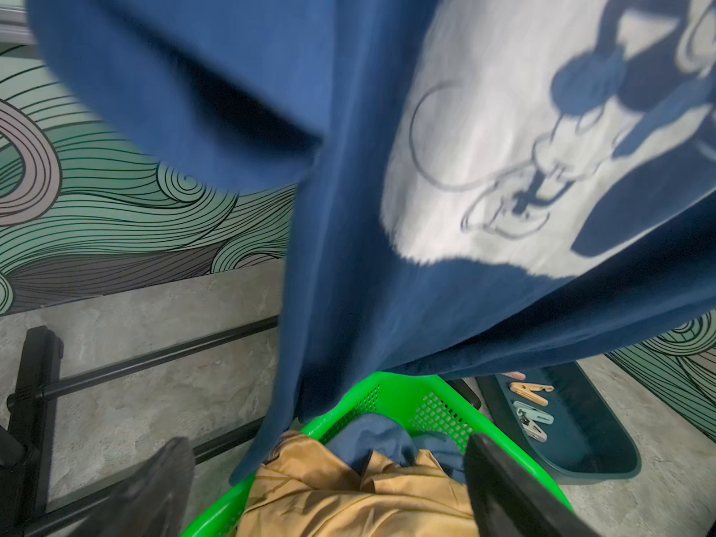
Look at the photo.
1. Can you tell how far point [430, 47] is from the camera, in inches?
Around 4.1 inches.
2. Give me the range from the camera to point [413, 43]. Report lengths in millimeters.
It's roughly 103 millimeters from the lens.
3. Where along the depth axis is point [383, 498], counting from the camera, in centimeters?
Approximately 26.9 centimeters.
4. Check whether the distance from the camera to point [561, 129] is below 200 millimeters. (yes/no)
Yes
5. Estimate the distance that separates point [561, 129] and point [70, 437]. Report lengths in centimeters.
The distance is about 56.1 centimeters.
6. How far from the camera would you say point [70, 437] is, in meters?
Close to 0.344 meters.
